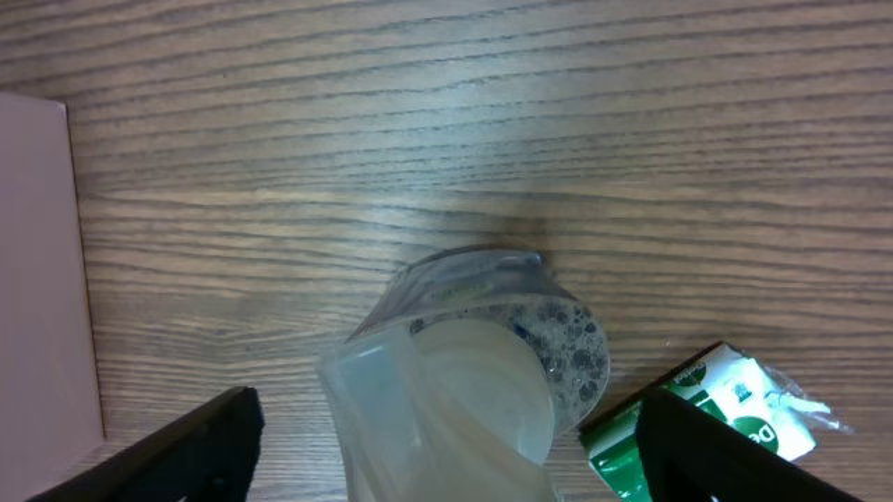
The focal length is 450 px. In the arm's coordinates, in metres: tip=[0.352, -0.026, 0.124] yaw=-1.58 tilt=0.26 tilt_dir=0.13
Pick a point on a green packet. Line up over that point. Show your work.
Green packet: at (731, 389)
Where the gripper would land: (453, 273)
Gap right in the picture: about 0.126 m
Gap up in the picture: about -0.046 m
Picture right, in the arm's axes = (cos(yaw), sin(yaw)) = (cos(-1.58), sin(-1.58)) = (-0.009, -1.000)
Picture up, in the arm's axes = (-sin(yaw), cos(yaw)) = (1.000, -0.009)
Move = gap right * picture right + gap up * picture up = 0.126 * (-0.009, -1.000) + (-0.046) * (1.000, -0.009) = (-0.047, -0.126) m
New position = tip + move = (0.352, -0.026) + (-0.047, -0.126) = (0.305, -0.152) m
Length of the move = sqrt((-0.047)^2 + (-0.126)^2) = 0.134 m
Lined up before moving (within 0.02 m)? 0.134 >= 0.02, so no
